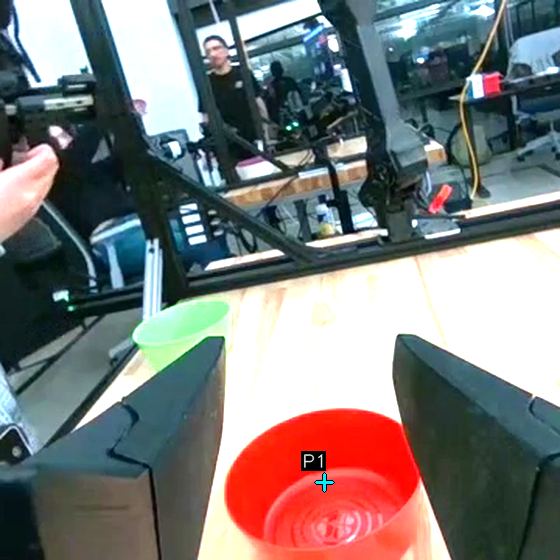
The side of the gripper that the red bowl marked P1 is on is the right.
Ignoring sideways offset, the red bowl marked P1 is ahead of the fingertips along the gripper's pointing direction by 7.2 inches.
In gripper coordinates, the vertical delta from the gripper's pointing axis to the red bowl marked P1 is 7.9 inches down.
